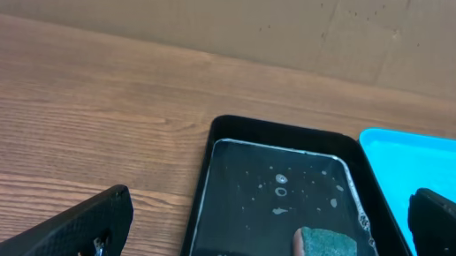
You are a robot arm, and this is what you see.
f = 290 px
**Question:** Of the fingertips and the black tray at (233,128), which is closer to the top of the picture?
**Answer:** the black tray at (233,128)

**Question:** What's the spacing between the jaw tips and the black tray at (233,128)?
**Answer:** 262 mm

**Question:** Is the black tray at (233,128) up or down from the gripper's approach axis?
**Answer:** down

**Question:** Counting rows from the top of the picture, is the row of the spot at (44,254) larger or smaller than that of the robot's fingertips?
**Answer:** larger

